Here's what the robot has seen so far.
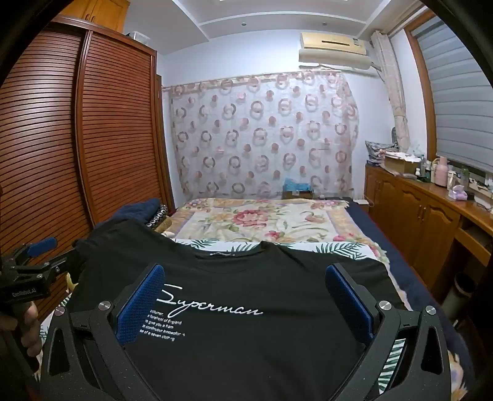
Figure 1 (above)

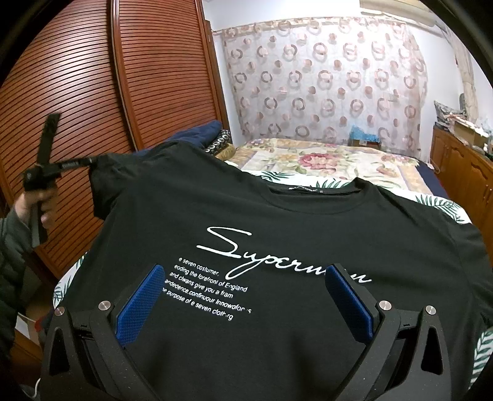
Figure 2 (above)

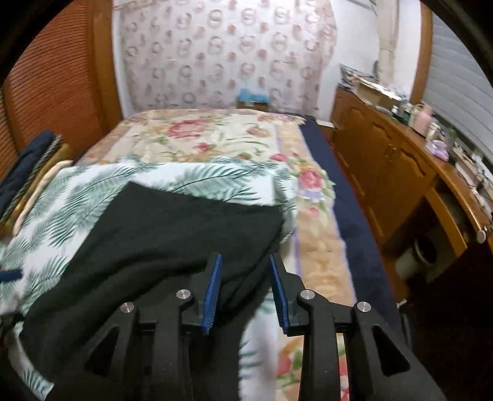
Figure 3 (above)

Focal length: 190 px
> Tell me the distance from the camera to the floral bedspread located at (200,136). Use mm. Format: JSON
{"answer_mm": 954}
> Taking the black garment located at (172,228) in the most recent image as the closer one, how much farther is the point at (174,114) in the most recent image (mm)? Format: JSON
{"answer_mm": 1032}
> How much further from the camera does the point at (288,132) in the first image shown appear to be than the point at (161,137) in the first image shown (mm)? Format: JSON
{"answer_mm": 646}
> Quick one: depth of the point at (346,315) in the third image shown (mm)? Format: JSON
{"answer_mm": 63}
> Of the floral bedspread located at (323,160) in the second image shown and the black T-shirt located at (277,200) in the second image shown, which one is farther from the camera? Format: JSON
{"answer": "floral bedspread"}
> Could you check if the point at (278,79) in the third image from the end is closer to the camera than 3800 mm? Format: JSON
{"answer": true}
